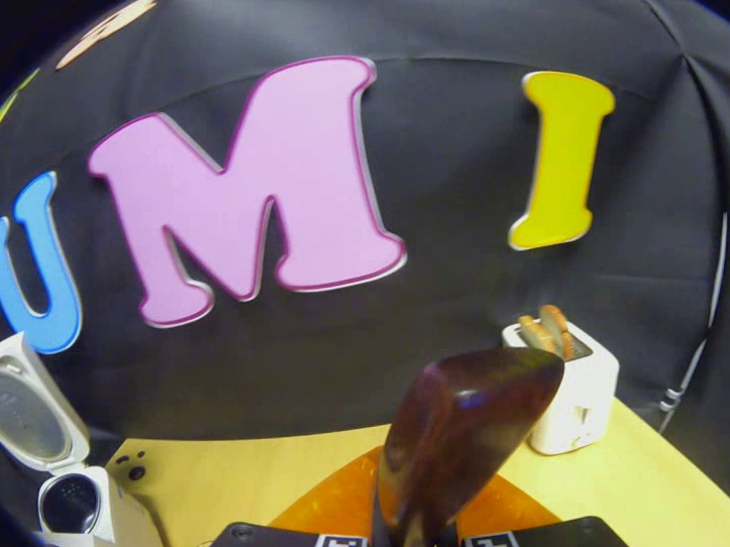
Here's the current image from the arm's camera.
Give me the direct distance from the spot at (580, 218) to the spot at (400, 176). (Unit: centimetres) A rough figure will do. about 29 centimeters
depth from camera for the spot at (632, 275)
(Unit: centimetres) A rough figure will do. about 42 centimeters
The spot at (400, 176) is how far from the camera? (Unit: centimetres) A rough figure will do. about 35 centimeters
